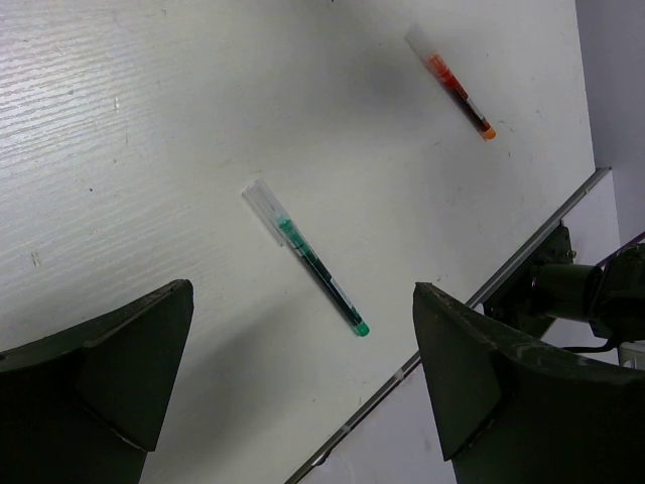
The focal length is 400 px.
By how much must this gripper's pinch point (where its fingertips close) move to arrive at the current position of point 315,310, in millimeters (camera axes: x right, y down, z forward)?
(6, 28, 124)

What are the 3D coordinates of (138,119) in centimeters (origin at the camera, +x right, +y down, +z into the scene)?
(-8.9, -6.4, 19.9)

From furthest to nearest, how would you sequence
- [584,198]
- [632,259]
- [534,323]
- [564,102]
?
[584,198]
[564,102]
[534,323]
[632,259]

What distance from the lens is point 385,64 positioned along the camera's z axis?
0.30 metres

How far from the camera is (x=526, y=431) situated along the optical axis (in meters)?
0.07

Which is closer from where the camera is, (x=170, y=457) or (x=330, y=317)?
(x=170, y=457)

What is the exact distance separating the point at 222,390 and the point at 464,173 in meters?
0.28

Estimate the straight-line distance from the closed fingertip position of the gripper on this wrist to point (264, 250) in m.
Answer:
0.10

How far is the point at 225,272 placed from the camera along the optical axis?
0.23m

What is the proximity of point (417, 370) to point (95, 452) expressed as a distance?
0.30 metres

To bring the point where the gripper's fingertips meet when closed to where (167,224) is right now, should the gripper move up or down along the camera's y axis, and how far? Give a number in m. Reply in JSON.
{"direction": "up", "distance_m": 0.028}

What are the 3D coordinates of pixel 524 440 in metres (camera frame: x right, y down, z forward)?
(0.037, 0.035, 0.070)

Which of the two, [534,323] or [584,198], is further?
[584,198]

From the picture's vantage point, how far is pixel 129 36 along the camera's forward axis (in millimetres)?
194

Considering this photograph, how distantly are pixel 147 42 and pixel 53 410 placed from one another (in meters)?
0.19

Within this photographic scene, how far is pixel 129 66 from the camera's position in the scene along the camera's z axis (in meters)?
0.20

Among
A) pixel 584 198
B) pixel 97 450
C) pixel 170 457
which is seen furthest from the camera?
pixel 584 198

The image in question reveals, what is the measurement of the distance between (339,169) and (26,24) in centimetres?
18.5

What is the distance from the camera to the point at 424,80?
33.0cm

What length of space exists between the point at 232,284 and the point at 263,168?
73 millimetres

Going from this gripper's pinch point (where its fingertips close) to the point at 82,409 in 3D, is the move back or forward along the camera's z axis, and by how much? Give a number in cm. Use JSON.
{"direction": "back", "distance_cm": 6.9}

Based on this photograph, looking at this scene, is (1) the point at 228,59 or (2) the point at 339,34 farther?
(2) the point at 339,34

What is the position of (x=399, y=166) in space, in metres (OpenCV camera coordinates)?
(0.068, -0.063, 0.318)

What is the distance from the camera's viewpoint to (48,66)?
175 millimetres

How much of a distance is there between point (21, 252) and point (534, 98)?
501 mm

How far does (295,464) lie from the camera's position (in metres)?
0.27

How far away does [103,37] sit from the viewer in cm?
18.8
